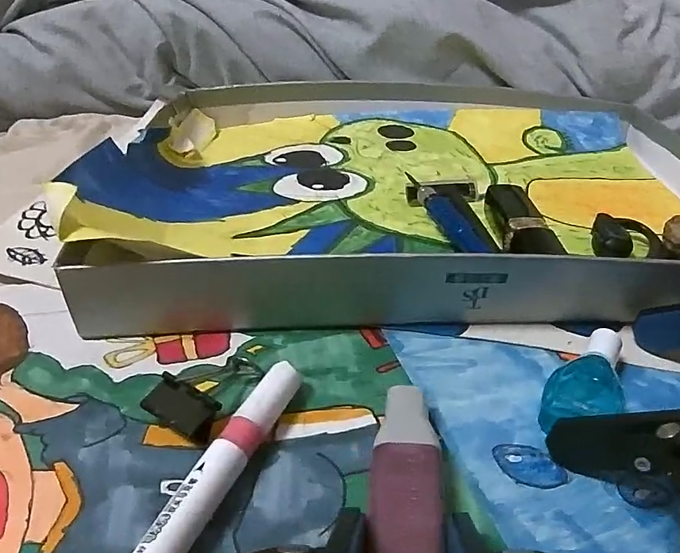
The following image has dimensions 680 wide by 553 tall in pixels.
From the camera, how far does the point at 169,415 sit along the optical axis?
0.186m

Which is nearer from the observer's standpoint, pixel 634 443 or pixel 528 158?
pixel 634 443

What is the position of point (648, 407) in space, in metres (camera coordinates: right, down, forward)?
(0.114, 0.046, 0.195)

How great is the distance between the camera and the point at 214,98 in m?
0.426

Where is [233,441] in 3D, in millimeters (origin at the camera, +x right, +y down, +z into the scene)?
(-33, 49, 174)

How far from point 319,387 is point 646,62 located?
1.246ft

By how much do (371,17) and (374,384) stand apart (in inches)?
12.39

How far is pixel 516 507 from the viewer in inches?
6.40

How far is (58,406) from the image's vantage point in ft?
0.658

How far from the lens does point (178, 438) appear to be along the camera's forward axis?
0.189 m

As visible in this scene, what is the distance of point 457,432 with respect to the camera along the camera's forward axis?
190 mm

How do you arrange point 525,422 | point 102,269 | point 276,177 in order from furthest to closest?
1. point 276,177
2. point 102,269
3. point 525,422

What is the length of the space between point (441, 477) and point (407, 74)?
0.350 metres

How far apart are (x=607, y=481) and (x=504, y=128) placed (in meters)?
0.310

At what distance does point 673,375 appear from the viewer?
210mm

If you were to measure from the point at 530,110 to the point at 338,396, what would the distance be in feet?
1.040

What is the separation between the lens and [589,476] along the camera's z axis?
0.547 ft

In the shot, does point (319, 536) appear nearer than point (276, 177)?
Yes

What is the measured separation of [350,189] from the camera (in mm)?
341

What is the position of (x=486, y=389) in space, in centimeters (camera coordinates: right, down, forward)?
(5.3, 4.0, 20.7)

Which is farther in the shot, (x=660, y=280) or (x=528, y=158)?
(x=528, y=158)

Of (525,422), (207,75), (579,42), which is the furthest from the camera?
(207,75)

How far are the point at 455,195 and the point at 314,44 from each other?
0.682 feet
